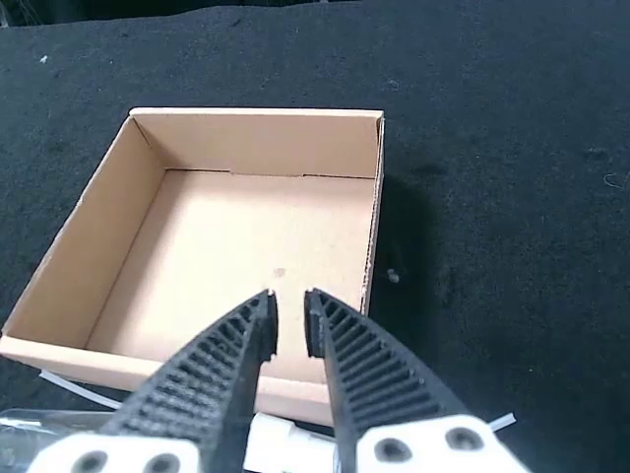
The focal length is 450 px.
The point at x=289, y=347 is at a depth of 221 mm.
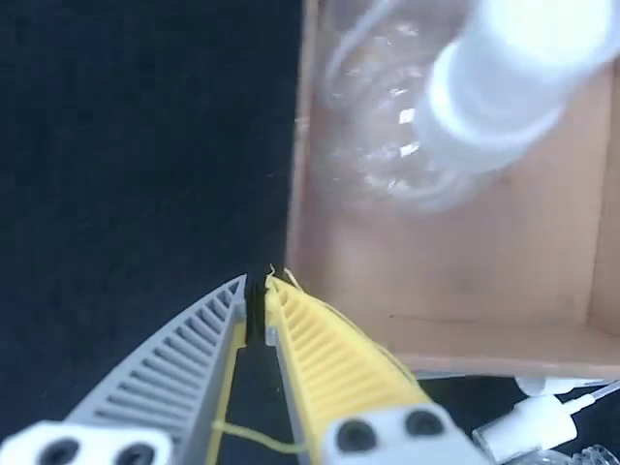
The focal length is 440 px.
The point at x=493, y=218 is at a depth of 216 mm.
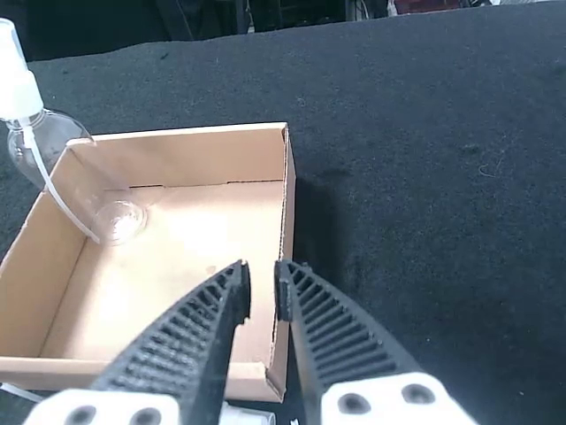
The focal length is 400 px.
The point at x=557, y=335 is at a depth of 215 mm.
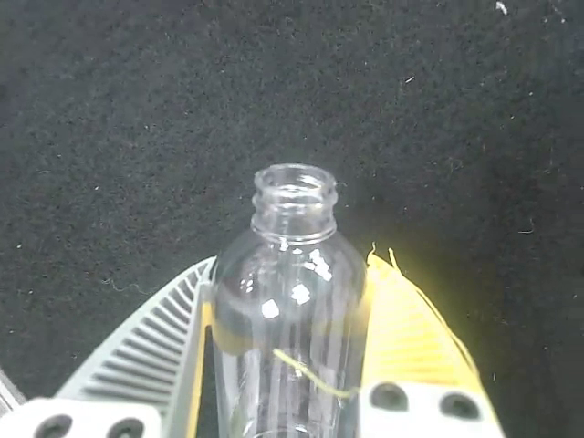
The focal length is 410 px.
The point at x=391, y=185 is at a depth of 168 mm.
